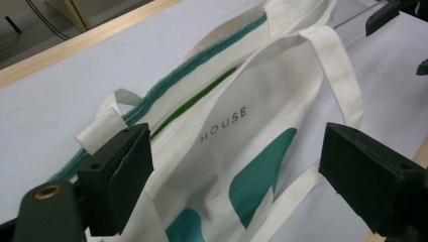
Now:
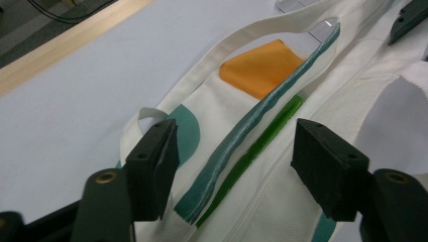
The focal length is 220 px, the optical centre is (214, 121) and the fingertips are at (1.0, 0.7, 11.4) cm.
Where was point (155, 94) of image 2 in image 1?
[143, 87]
